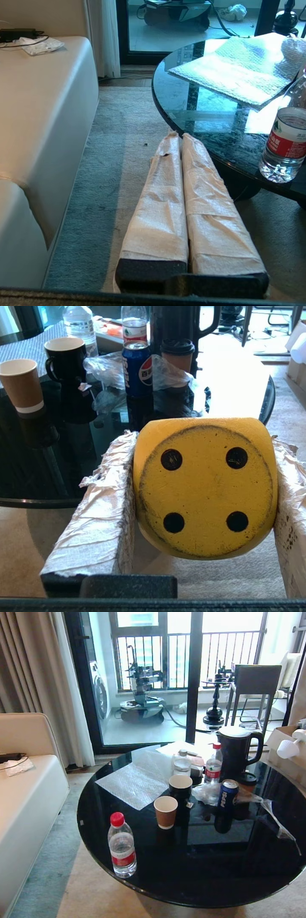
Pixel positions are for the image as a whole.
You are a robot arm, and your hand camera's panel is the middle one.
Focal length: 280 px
Operator: If you measured from the camera, would the surface at x=292, y=323 or the surface at x=248, y=560 be closer?
Robot: the surface at x=248, y=560
Operator: is the surface at x=74, y=396 closer than 40 cm to the camera
Robot: nope
Operator: What's the depth to the surface at x=8, y=343 (cm)?
Robot: 95.7 cm
Operator: I'm trying to figure out if the surface at x=16, y=577 or the surface at x=75, y=366 is closer to the camera. Which?
Robot: the surface at x=75, y=366
Operator: camera to the surface at x=141, y=374 distance pls
Use cm.
Robot: 62.7 cm
Operator: So how far is the surface at x=248, y=560 from the surface at x=16, y=577 (cm)?
Robot: 66.3 cm
